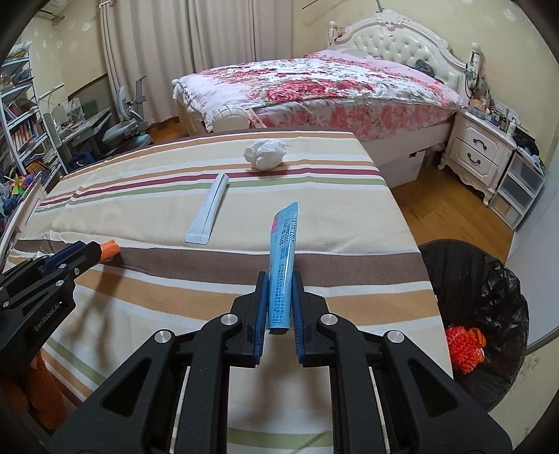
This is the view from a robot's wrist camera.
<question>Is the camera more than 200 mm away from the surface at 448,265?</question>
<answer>yes</answer>
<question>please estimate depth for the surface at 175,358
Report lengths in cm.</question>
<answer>The depth is 6.1 cm.</answer>
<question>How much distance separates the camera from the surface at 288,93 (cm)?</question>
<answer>Roughly 54.9 cm from the viewpoint.</answer>
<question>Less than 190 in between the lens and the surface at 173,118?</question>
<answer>yes</answer>
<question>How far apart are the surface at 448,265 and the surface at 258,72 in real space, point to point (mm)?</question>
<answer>About 1133 mm, straight-line.</answer>
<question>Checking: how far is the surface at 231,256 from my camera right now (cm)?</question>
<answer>I'd estimate 17.5 cm.</answer>
